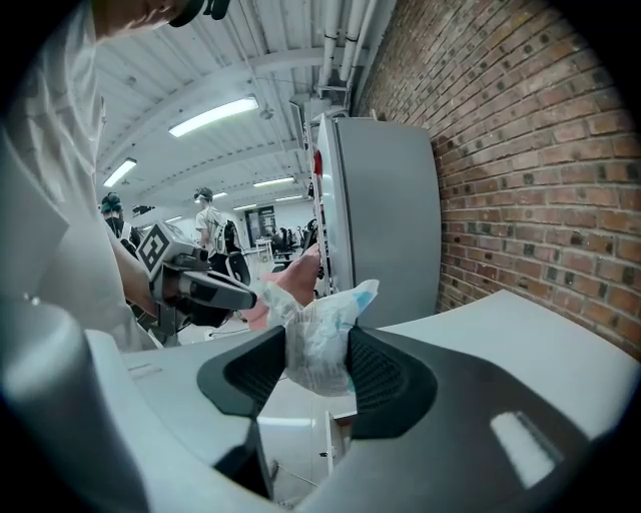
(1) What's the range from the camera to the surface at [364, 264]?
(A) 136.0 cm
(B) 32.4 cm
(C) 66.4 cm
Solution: (C)
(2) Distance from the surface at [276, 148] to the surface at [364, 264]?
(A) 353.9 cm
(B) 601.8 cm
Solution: (A)
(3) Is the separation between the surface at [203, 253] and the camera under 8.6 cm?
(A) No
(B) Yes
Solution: (A)
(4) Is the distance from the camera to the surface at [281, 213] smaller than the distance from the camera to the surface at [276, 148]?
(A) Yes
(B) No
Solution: (B)
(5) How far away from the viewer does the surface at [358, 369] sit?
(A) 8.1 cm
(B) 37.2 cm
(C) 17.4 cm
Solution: (A)
